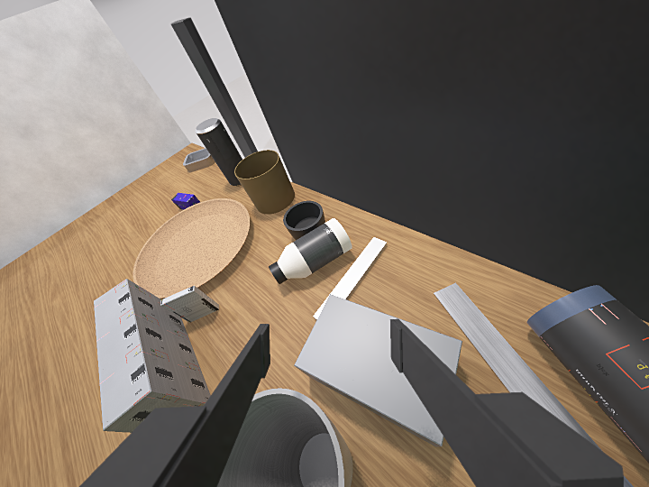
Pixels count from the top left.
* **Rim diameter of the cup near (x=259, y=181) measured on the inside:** 0.081m
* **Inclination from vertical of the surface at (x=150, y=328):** 0 degrees
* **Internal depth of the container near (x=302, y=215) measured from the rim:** 0.031m
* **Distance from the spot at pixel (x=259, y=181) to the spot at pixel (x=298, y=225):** 0.098m
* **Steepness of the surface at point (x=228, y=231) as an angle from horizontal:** 0 degrees
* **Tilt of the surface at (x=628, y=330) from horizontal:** 3 degrees
